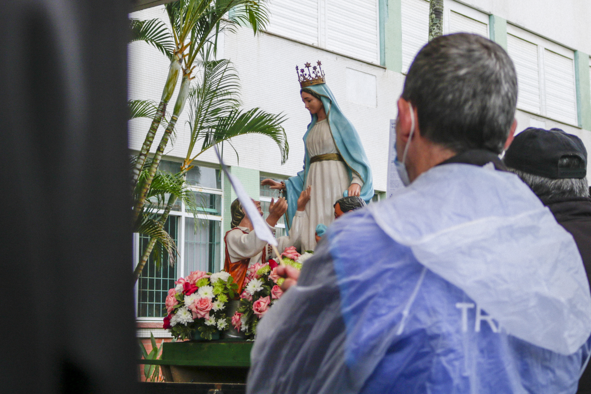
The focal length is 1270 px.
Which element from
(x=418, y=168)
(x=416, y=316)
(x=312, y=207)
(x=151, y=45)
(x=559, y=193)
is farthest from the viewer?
(x=151, y=45)

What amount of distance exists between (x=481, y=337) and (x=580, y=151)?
6.35 ft

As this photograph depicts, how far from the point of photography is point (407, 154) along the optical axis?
265 cm

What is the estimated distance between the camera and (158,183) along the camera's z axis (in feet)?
44.9

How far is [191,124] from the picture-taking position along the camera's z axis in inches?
608

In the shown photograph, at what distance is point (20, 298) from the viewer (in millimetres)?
1268

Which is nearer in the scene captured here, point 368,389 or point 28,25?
point 28,25

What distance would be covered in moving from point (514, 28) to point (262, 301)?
26318 millimetres

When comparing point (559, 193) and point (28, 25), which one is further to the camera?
point (559, 193)

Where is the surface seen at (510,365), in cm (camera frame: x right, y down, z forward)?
(40, 31, 235)

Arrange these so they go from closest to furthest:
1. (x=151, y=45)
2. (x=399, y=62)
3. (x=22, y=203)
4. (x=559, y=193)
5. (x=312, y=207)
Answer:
1. (x=22, y=203)
2. (x=559, y=193)
3. (x=312, y=207)
4. (x=151, y=45)
5. (x=399, y=62)

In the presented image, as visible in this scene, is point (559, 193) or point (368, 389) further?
point (559, 193)

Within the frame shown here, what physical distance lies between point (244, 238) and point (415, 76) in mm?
7122

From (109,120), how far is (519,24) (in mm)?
31917

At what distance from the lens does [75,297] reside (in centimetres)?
131

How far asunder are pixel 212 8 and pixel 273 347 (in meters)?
12.3

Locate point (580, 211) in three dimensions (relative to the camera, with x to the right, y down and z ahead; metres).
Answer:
(0.89, 0.04, 3.99)

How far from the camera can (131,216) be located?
56.4 inches

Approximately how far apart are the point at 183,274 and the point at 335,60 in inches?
251

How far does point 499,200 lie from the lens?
2402 mm

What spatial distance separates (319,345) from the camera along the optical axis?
2.32 m

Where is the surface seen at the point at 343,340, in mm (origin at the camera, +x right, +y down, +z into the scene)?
(85, 256, 2260)

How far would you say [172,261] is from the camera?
612 inches
